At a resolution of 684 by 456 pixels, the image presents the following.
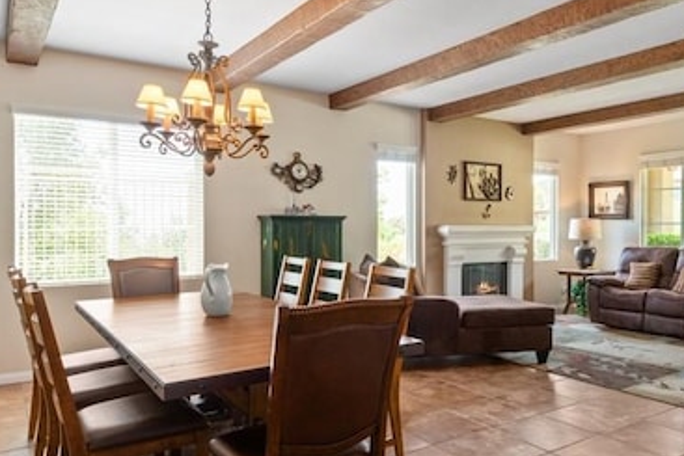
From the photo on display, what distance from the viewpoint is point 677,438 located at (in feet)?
9.85

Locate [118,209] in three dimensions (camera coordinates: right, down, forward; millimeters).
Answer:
(-1838, -150, 5076)

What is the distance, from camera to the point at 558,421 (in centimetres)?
333

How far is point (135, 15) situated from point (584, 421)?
3890 millimetres

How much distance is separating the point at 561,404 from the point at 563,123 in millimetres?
4425

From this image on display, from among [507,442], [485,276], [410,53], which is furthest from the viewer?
[485,276]

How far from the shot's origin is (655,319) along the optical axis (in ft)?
19.3

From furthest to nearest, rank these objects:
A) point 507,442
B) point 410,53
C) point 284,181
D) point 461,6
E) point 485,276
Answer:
point 485,276 → point 284,181 → point 410,53 → point 461,6 → point 507,442

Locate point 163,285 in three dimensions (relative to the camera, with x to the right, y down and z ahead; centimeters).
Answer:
(-128, 43, 439)

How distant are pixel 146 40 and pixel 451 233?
3.83 metres

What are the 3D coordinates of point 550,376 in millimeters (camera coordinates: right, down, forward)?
(1658, 1182, 4340)

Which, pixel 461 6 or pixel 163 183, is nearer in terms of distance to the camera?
pixel 461 6

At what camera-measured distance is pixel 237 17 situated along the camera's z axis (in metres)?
3.94

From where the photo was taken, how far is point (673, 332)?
5707 mm

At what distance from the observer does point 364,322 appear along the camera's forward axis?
5.70 feet

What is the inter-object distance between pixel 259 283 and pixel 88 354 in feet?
7.46

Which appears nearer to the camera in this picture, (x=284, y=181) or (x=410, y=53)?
(x=410, y=53)

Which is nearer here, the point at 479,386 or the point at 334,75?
the point at 479,386

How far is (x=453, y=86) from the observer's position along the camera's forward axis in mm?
5715

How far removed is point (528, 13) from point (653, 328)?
4.00 metres

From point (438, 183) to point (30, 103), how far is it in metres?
4.11

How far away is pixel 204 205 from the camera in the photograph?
5.39 metres

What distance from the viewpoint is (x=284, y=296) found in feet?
12.7
